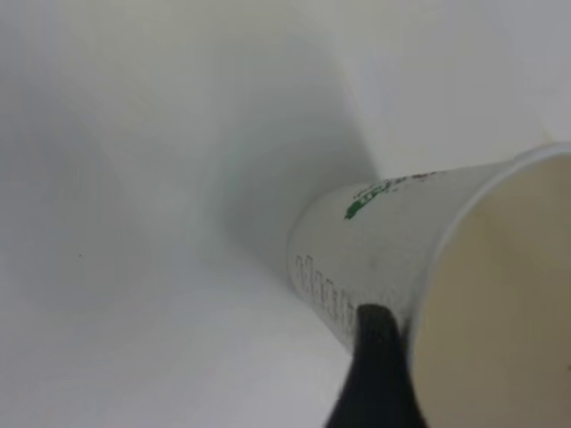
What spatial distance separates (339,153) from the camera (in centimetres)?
26.8

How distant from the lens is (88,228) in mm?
232

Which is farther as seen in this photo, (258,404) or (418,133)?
(418,133)

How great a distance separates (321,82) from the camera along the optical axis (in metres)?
0.26

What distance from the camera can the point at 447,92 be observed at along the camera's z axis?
0.939 ft

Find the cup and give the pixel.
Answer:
(384, 241)

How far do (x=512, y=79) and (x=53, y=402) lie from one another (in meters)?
0.28

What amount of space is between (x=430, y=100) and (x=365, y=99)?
0.04 meters

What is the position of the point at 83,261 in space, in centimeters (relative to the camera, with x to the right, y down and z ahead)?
(-8.8, 1.7, 23.3)

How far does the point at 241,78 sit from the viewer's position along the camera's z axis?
249mm

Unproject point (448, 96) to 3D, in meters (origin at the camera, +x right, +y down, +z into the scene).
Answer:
(0.082, -0.065, 0.287)

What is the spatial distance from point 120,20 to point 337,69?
100 mm

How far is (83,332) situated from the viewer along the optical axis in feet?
0.77

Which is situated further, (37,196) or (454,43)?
(454,43)

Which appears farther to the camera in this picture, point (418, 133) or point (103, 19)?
point (418, 133)

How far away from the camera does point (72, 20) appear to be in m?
0.22

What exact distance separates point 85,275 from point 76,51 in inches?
3.65

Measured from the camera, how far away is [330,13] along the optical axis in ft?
0.86
